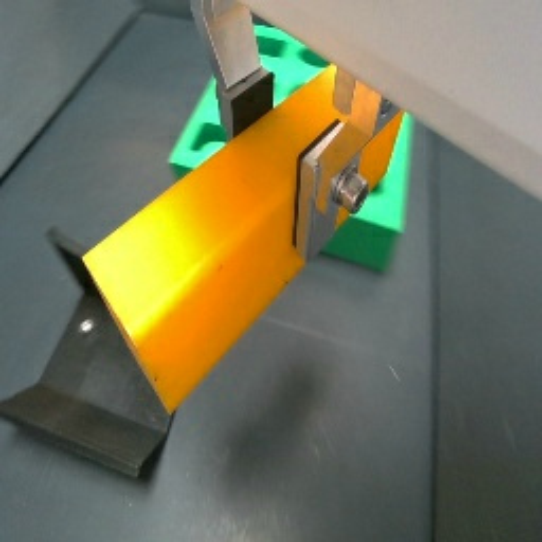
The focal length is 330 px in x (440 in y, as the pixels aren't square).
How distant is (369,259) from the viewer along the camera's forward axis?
1.078ft

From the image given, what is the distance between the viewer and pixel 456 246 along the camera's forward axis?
322 mm

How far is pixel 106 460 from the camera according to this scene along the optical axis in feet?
0.739

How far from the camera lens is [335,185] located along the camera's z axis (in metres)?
0.125

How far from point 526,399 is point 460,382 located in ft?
0.146

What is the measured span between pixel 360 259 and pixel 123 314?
267mm

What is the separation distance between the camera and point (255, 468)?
25.5cm

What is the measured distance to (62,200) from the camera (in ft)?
1.253

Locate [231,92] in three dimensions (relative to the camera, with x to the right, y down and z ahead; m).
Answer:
(-0.015, -0.059, 0.144)

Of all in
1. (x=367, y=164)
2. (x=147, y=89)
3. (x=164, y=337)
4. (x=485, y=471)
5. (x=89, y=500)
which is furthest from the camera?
(x=147, y=89)

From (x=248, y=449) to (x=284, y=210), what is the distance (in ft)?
0.582

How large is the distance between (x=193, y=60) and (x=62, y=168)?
0.231m

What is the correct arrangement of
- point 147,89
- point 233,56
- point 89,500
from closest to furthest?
point 233,56 < point 89,500 < point 147,89

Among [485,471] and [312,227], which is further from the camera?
[485,471]

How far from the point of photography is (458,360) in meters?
0.270

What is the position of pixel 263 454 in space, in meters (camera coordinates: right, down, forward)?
(-0.001, 0.108, 0.260)

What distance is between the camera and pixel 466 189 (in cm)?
34.2

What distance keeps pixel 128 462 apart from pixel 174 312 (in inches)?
6.02

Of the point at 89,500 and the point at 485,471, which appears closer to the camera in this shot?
the point at 485,471

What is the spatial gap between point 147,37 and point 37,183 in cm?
27.0

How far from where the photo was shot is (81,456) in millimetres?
259

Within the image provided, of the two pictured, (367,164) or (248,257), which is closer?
(248,257)

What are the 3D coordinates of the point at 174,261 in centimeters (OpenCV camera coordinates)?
(-3.2, -0.3, 11.7)
